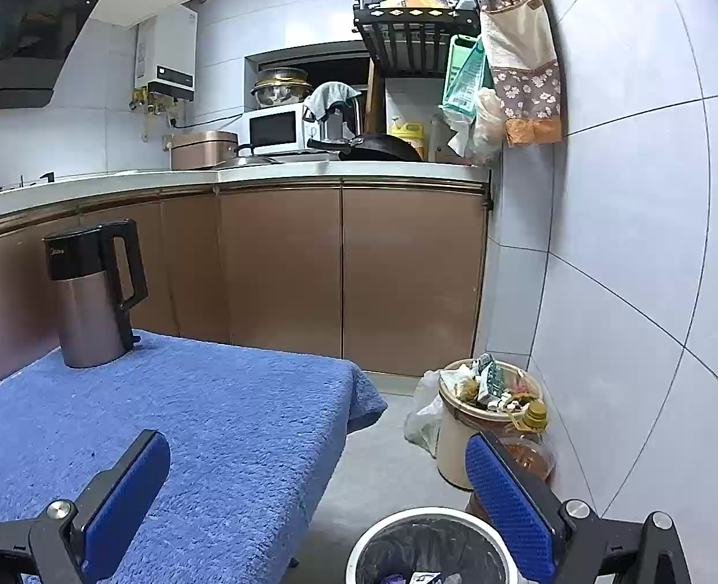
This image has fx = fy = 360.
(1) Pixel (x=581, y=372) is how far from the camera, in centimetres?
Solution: Approximately 59.3 centimetres
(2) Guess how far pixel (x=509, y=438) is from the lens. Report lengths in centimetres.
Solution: Approximately 65.8 centimetres
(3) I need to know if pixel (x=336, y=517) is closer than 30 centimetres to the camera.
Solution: No
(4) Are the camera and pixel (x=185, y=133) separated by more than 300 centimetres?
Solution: No
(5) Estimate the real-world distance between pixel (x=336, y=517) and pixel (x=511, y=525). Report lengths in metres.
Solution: Approximately 0.822 metres
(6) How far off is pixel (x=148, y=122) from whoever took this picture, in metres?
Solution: Approximately 1.379 metres
